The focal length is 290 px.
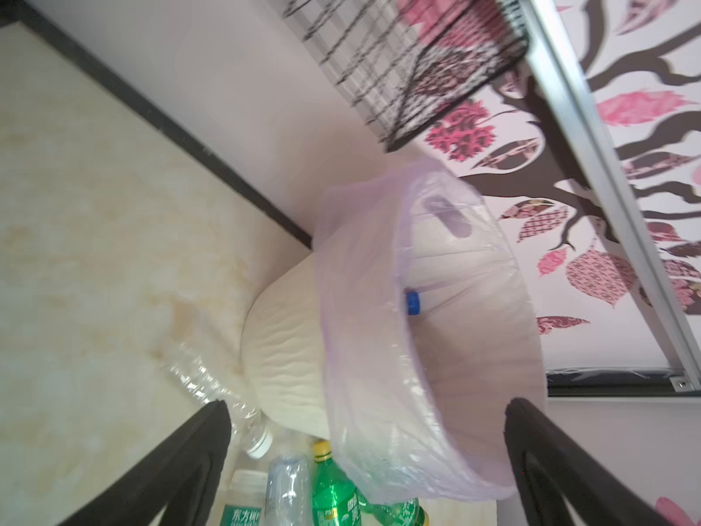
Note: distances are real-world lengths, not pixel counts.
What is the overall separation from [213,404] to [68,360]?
1.040ft

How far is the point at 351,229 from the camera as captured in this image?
0.744 ft

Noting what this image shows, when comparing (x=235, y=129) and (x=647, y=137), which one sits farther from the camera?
(x=235, y=129)

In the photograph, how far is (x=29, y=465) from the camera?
0.899 feet

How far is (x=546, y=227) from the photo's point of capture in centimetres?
43.1

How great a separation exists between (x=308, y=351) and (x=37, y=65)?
43.5cm

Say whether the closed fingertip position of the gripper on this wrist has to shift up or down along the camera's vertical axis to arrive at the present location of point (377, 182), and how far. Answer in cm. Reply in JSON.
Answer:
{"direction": "up", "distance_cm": 11.1}

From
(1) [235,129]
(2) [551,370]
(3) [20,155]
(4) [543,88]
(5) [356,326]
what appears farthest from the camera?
(2) [551,370]

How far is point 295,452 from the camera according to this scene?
0.420 meters

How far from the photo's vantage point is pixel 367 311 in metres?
0.198

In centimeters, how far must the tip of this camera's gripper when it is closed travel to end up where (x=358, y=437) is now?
12.9

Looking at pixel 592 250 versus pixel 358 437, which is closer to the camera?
pixel 358 437

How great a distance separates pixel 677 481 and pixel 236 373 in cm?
83.5

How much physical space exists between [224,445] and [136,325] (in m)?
0.315

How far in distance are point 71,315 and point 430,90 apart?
44.2cm

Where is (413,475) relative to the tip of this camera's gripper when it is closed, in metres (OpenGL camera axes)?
(0.038, -0.083, -0.101)

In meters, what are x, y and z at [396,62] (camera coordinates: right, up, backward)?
(0.051, 0.208, -0.315)

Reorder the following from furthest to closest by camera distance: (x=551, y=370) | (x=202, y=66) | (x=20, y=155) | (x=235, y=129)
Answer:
(x=551, y=370), (x=235, y=129), (x=202, y=66), (x=20, y=155)

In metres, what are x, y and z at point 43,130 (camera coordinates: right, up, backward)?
(-0.337, 0.137, -0.335)

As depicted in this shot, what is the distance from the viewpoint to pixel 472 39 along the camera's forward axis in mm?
279

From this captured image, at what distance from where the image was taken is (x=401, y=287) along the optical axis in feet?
0.619

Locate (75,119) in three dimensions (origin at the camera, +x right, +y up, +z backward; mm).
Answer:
(-323, 159, -357)

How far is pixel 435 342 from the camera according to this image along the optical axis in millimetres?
435

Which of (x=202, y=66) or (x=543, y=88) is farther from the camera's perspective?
(x=202, y=66)

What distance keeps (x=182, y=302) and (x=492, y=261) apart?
0.398 meters

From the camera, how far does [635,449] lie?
61.2 centimetres

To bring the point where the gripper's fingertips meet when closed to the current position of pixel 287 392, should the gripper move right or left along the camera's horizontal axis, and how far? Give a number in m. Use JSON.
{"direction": "left", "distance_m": 0.069}
